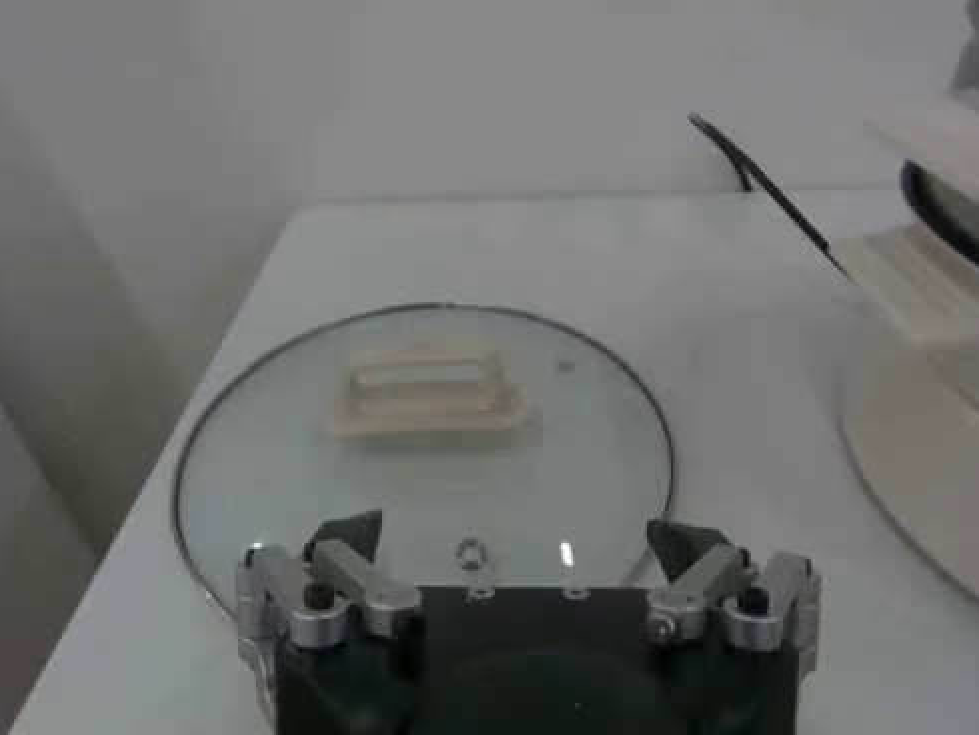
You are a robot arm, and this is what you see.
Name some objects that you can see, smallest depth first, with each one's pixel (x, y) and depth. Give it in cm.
glass pot lid: [497, 447]; 36.6 cm
black power cord: [745, 171]; 63.7 cm

